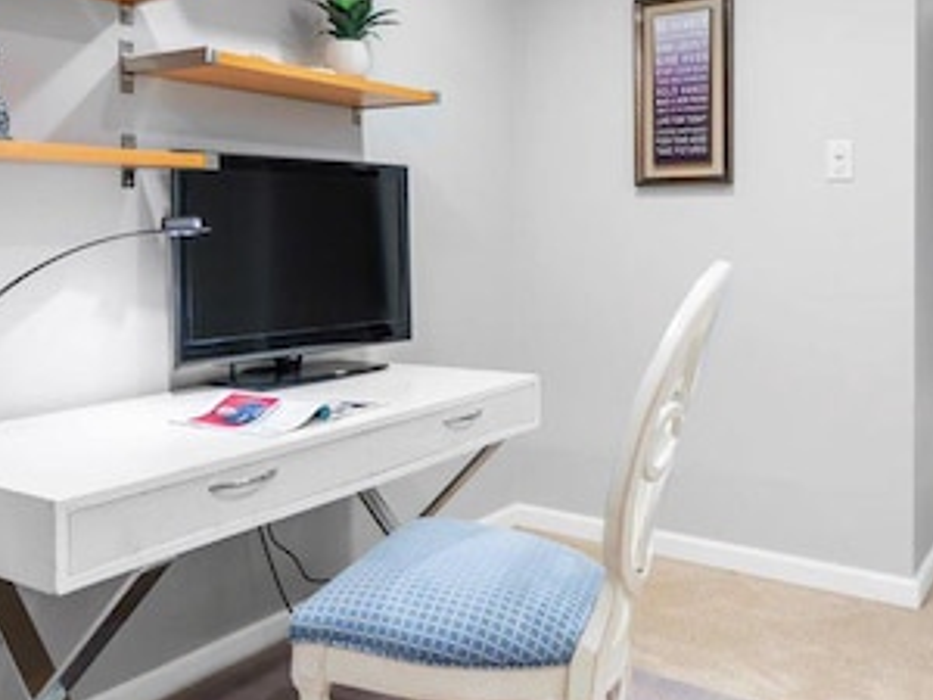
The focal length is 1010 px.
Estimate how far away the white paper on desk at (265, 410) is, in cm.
198.5
